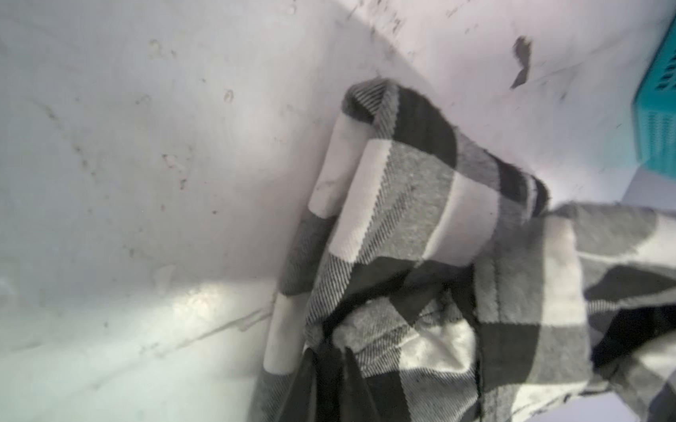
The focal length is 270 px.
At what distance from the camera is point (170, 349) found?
100 millimetres

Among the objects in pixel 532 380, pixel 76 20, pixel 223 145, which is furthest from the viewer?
pixel 532 380

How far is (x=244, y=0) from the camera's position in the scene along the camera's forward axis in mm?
79

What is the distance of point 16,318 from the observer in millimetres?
71

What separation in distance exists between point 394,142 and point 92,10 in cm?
8.4

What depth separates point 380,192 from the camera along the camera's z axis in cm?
8.9

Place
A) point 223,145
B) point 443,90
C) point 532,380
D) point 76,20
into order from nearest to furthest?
1. point 76,20
2. point 223,145
3. point 532,380
4. point 443,90

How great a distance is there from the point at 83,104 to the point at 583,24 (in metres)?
0.309

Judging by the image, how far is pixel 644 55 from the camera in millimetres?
321

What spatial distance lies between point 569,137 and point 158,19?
1.120 feet

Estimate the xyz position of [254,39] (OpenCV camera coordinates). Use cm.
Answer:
(-2.6, -5.0, 8.4)

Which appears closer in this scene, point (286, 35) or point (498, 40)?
point (286, 35)

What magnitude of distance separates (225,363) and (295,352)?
0.102 ft

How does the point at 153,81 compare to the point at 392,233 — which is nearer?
the point at 153,81

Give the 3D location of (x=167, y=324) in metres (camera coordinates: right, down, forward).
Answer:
(-0.062, 0.039, 0.096)

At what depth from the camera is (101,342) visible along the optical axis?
0.085 m

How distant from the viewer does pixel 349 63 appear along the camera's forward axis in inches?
4.13

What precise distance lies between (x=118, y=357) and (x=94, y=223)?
4.6 centimetres

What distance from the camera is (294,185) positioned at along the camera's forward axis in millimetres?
108

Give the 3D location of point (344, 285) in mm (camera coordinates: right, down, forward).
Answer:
(2, 25, 95)

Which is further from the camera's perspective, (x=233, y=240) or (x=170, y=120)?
(x=233, y=240)

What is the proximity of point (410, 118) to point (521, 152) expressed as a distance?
17.8 centimetres

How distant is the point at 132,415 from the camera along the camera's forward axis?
0.099m
